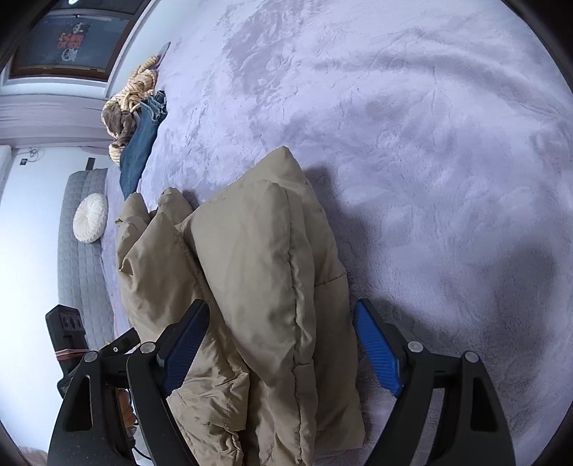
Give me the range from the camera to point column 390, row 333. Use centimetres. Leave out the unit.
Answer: 8.0
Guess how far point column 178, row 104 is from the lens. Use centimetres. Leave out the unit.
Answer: 41.3
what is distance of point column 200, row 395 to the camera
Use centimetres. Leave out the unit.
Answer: 13.5
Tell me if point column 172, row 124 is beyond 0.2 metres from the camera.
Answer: yes
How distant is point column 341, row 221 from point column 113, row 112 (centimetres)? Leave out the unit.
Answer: 116.0
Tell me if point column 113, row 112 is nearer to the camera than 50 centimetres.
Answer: no
